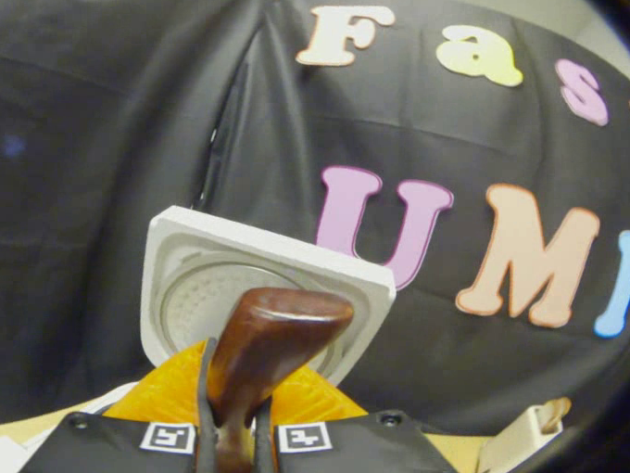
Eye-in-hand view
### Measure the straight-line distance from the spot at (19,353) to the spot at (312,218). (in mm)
about 867 mm

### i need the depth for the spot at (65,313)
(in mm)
about 546 mm

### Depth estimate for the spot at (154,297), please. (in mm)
about 217 mm

